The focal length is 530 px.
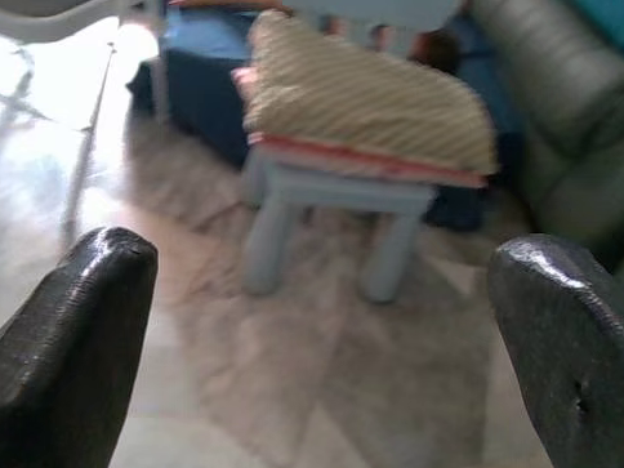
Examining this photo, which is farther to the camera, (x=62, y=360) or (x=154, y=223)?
(x=154, y=223)

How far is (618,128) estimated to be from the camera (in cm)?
108.1

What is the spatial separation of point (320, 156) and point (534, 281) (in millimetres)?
763

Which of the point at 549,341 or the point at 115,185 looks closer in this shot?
the point at 549,341

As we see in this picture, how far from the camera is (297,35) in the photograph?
90.0cm

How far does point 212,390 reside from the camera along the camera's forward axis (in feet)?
2.819

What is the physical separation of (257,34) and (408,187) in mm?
367

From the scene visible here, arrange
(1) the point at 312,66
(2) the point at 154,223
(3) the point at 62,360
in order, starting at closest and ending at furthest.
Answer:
1. (3) the point at 62,360
2. (1) the point at 312,66
3. (2) the point at 154,223

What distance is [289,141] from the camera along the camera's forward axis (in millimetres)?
810

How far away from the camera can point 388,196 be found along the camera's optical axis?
0.887m

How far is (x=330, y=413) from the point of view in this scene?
0.883 meters

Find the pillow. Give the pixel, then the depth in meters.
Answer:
[366,98], 0.843 meters

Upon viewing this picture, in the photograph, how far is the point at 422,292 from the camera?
112.0cm

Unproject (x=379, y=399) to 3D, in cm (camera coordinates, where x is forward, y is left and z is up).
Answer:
(92.3, -11.7, -28.7)

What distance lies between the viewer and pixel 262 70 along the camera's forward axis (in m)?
0.831

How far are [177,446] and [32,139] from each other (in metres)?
0.764

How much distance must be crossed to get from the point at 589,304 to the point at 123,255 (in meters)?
0.069

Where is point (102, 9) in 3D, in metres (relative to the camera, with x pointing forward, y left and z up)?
(0.890, 0.362, 0.388)
